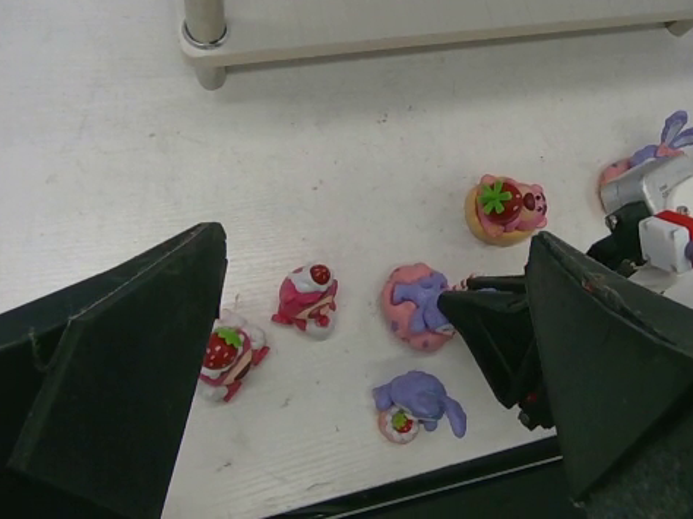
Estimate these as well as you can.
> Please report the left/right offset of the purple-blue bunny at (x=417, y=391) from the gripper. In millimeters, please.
20 millimetres right.
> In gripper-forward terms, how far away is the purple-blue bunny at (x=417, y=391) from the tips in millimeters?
46 millimetres.
